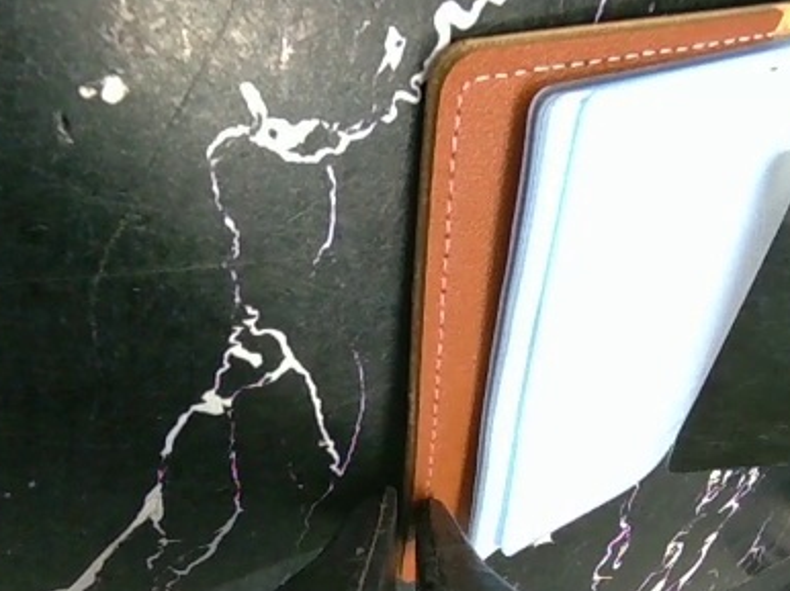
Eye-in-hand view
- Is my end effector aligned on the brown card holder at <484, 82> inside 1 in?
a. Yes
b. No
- b. No
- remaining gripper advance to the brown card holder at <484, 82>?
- 0.4 in
